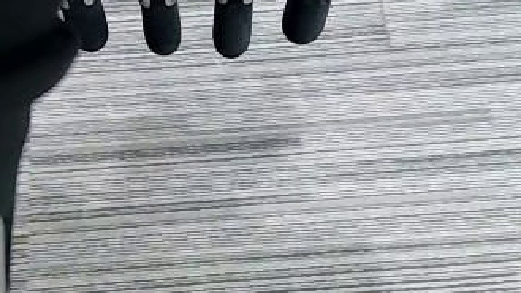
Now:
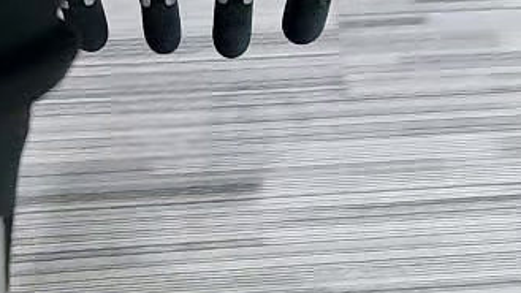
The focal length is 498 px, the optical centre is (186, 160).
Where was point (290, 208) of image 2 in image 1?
[332, 162]
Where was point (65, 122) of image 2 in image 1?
[93, 80]
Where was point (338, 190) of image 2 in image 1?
[381, 144]
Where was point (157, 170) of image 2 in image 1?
[192, 126]
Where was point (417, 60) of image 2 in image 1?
[462, 7]
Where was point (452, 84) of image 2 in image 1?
[500, 31]
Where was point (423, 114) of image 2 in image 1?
[470, 63]
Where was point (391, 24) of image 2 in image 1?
out of view
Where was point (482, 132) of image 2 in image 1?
out of view
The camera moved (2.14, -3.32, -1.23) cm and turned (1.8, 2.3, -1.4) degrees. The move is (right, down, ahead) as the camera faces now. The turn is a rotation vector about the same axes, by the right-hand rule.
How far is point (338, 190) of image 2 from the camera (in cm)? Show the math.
Match in image 1: (381, 144)
Lens distortion: small
Corrected for the turn = (381, 144) rotated by (-1.8, -2.3, 1.4) degrees = (358, 164)
Disparity in y = 164 − 190 = -26 px
Pixels from centre = 164 − 160 = 4 px
Depth = (focal length × move down − pixels from centre × move ahead) ÷ disparity = (498 × (-3.32) − 4 × (-1.23)) ÷ (-26) = (-1653.36 − (-4.92)) ÷ (-26) = -1648.44 ÷ (-26) = 63.4 cm
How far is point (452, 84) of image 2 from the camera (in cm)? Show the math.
Match in image 1: (500, 31)
Lens distortion: small
Corrected for the turn = (500, 31) rotated by (-1.8, -2.3, 1.4) degrees = (473, 58)
Disparity in y = 58 − 84 = -26 px
Pixels from centre = 58 − 160 = -102 px
Depth = (focal length × move down − pixels from centre × move ahead) ÷ disparity = (498 × (-3.32) − (-102) × (-1.23)) ÷ (-26) = (-1653.36 − 125.46) ÷ (-26) = -1778.82 ÷ (-26) = 68.4 cm
